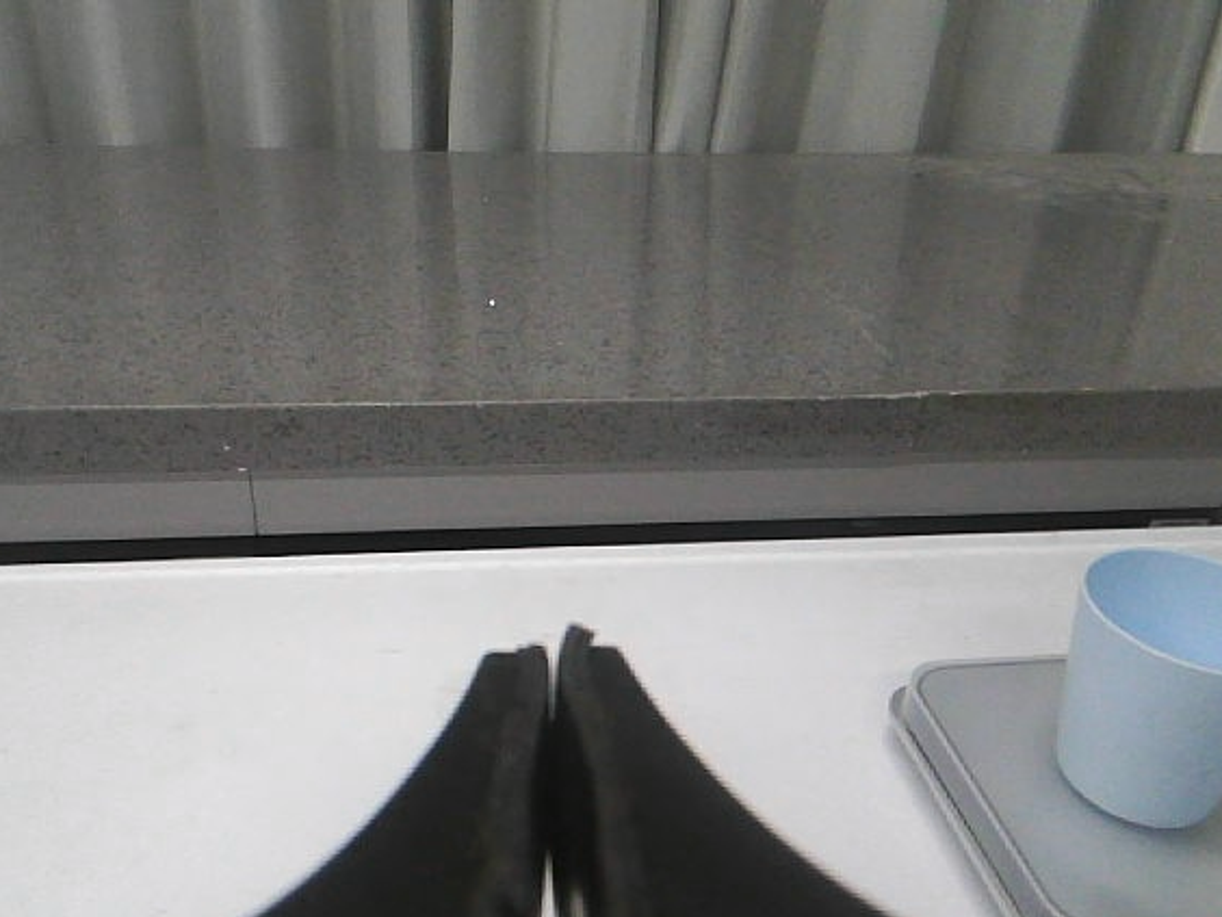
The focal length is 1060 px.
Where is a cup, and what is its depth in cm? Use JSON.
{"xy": [1151, 681], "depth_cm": 36.1}
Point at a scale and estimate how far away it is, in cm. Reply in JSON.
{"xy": [1123, 911], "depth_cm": 36.7}
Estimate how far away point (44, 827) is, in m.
0.43
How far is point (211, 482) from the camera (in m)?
0.58
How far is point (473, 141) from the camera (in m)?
1.11
